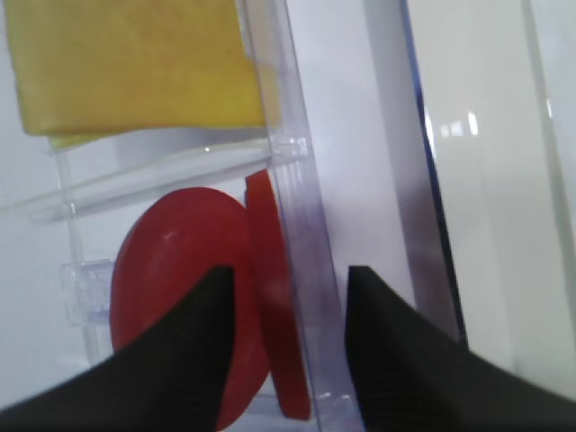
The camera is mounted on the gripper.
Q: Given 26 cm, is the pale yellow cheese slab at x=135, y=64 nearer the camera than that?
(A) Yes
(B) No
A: A
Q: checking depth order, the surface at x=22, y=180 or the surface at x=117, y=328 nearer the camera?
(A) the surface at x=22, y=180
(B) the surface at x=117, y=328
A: B
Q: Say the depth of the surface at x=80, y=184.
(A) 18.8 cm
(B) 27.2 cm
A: B
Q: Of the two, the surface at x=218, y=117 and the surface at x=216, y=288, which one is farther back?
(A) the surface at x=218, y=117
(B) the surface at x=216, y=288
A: A
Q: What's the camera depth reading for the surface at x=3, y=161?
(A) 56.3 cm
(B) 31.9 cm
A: B
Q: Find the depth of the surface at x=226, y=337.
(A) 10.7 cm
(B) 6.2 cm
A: A
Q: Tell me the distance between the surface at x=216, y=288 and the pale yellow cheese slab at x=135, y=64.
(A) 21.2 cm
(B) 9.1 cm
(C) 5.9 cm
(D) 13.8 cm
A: B
